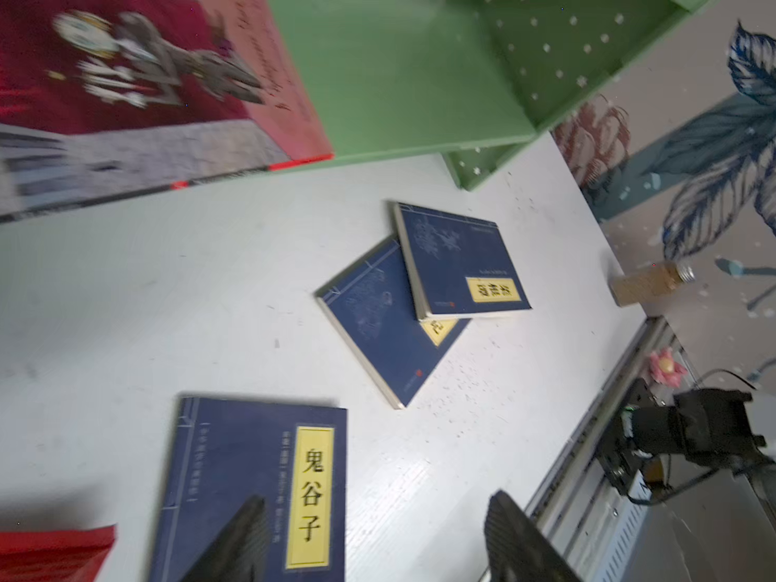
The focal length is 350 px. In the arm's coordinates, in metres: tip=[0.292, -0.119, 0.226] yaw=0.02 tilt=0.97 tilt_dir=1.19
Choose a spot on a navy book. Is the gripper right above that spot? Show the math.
Navy book: pixel (269, 450)
Going straight down, the gripper lands at: (239, 479)
Error right in the picture ≈ 0.018 m
Error up in the picture ≈ 0.019 m
Picture right, in the arm's axes = (cos(yaw), sin(yaw)) = (cos(0.02), sin(0.02)) = (1.000, 0.020)
Picture up, in the arm's axes = (-sin(yaw), cos(yaw)) = (-0.020, 1.000)
Move = error right × picture right + error up × picture up = 0.018 × (1.000, 0.020) + 0.019 × (-0.020, 1.000) = (0.018, 0.019) m
Goal = tip + move = (0.292, -0.119) + (0.018, 0.019) = (0.310, -0.100) m
Length of the move = √(0.018² + 0.019²) = 0.026 m
Lined up (within 0.02 m)? 0.026 ≥ 0.02, so no
